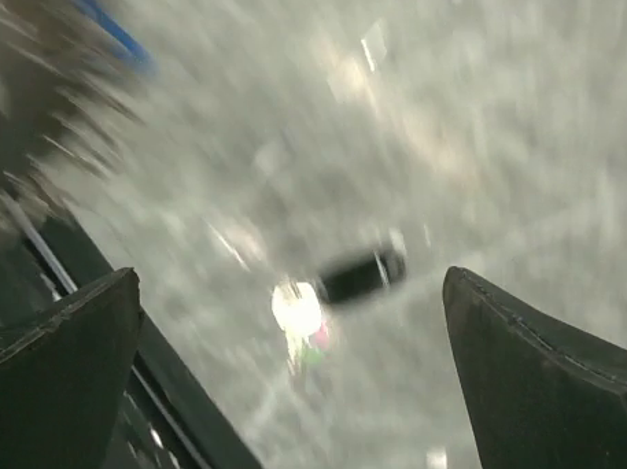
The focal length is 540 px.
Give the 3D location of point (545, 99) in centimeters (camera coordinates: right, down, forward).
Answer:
(11.5, -6.7, 26.4)

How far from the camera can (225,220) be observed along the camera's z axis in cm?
31.2

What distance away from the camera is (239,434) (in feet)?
0.962

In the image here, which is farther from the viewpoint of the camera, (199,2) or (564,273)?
(199,2)

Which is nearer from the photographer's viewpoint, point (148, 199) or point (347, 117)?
point (347, 117)

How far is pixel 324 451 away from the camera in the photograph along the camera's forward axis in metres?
0.277

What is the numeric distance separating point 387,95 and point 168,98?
0.140 metres

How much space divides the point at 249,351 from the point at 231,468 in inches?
2.48

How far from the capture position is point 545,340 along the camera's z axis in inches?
3.66

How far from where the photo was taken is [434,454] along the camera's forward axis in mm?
261

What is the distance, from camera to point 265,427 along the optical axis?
0.948 feet

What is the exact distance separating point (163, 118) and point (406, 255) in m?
0.174

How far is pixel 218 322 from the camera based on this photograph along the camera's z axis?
12.01 inches

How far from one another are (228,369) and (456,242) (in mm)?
141

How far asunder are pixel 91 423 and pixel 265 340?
18.1 centimetres

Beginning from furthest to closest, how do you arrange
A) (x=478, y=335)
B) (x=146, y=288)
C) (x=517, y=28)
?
(x=146, y=288), (x=517, y=28), (x=478, y=335)

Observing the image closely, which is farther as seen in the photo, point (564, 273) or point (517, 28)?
point (517, 28)

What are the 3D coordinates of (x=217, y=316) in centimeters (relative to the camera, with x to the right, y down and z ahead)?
(-5.4, 4.6, 30.6)

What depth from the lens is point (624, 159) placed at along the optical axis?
0.820ft

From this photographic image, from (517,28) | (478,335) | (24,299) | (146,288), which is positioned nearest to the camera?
(478,335)

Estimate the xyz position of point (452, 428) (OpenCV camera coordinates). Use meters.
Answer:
(0.066, 0.092, 0.260)

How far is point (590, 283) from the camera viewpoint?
0.815 feet

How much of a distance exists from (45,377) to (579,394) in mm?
88
